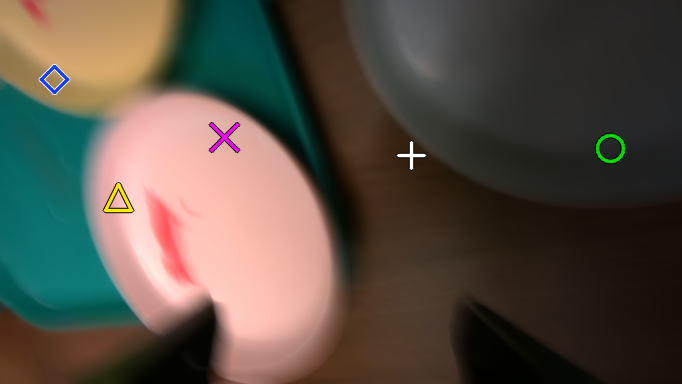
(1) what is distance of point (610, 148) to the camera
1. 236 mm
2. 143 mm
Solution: 2
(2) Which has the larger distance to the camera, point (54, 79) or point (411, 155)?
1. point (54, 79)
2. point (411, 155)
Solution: 1
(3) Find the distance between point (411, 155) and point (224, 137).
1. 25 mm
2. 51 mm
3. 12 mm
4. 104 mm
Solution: 4
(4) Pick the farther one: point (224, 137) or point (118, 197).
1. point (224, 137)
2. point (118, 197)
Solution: 2
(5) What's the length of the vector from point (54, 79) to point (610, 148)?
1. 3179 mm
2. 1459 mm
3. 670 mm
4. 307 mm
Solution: 4
